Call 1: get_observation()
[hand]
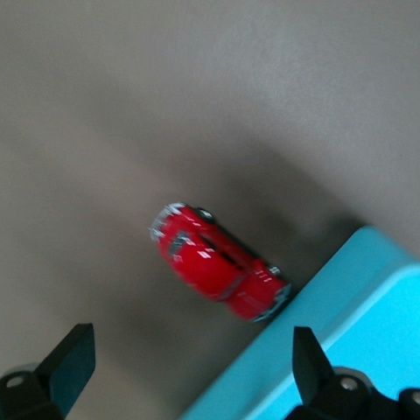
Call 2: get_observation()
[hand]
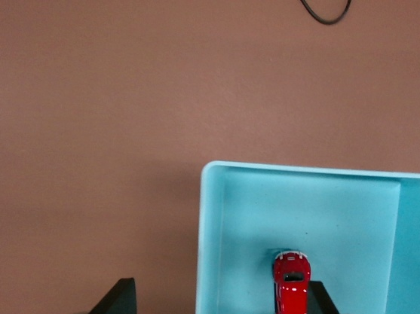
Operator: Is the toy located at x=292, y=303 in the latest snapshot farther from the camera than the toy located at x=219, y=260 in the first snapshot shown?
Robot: yes
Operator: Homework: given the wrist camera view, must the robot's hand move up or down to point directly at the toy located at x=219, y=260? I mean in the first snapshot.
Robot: up
